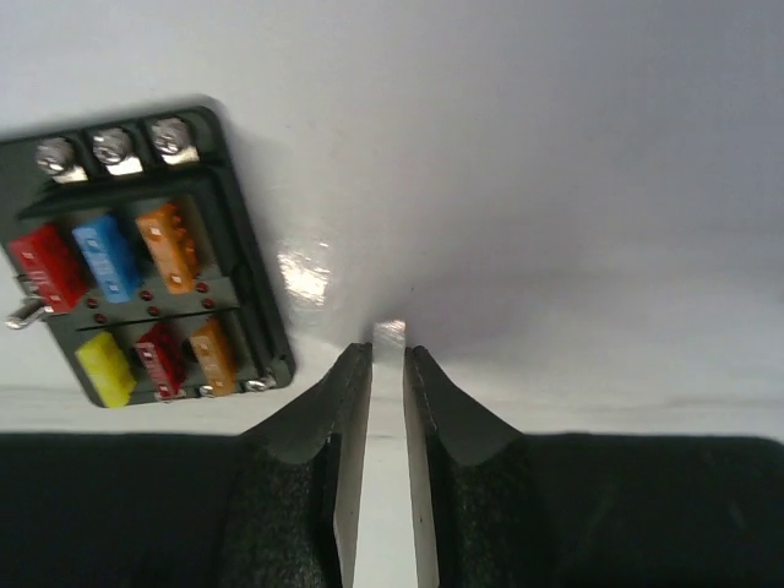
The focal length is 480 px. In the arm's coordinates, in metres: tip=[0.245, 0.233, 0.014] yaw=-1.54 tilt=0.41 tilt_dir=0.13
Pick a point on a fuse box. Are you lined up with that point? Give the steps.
Fuse box: pixel (131, 245)
Going straight down, the gripper lands at: (378, 347)
Error right in the picture ≈ -0.058 m
Error up in the picture ≈ 0.042 m
Picture right, in the arm's axes = (cos(yaw), sin(yaw)) = (cos(-1.54), sin(-1.54)) = (0.031, -1.000)
Picture up, in the arm's axes = (-sin(yaw), cos(yaw)) = (1.000, 0.031)
Move = error right × picture right + error up × picture up = -0.058 × (0.031, -1.000) + 0.042 × (1.000, 0.031) = (0.040, 0.059) m
Goal = tip + move = (0.245, 0.233) + (0.040, 0.059) = (0.285, 0.292) m
Distance to move = √(0.040² + 0.059²) = 0.071 m
Lined up (within 0.02 m)? 0.071 ≥ 0.02, so no
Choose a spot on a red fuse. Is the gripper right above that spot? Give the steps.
Red fuse: pixel (50, 263)
Going straight down, the gripper lands at: (378, 347)
Error right in the picture ≈ -0.074 m
Error up in the picture ≈ 0.040 m
Picture right, in the arm's axes = (cos(yaw), sin(yaw)) = (cos(-1.54), sin(-1.54)) = (0.031, -1.000)
Picture up, in the arm's axes = (-sin(yaw), cos(yaw)) = (1.000, 0.031)
Move = error right × picture right + error up × picture up = -0.074 × (0.031, -1.000) + 0.040 × (1.000, 0.031) = (0.038, 0.075) m
Goal = tip + move = (0.245, 0.233) + (0.038, 0.075) = (0.283, 0.308) m
Distance to move = √(0.038² + 0.075²) = 0.084 m
Lined up (within 0.02 m)? 0.084 ≥ 0.02, so no
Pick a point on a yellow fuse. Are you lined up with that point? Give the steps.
Yellow fuse: pixel (104, 364)
Going straight down, the gripper lands at: (378, 347)
Error right in the picture ≈ -0.070 m
Error up in the picture ≈ 0.011 m, ignoring height (the point only appears below the landing spot because of the viewpoint)
Picture right, in the arm's axes = (cos(yaw), sin(yaw)) = (cos(-1.54), sin(-1.54)) = (0.031, -1.000)
Picture up, in the arm's axes = (-sin(yaw), cos(yaw)) = (1.000, 0.031)
Move = error right × picture right + error up × picture up = -0.070 × (0.031, -1.000) + 0.011 × (1.000, 0.031) = (0.009, 0.070) m
Goal = tip + move = (0.245, 0.233) + (0.009, 0.070) = (0.254, 0.303) m
Distance to move = √(0.009² + 0.070²) = 0.071 m
Lined up (within 0.02 m)? 0.071 ≥ 0.02, so no
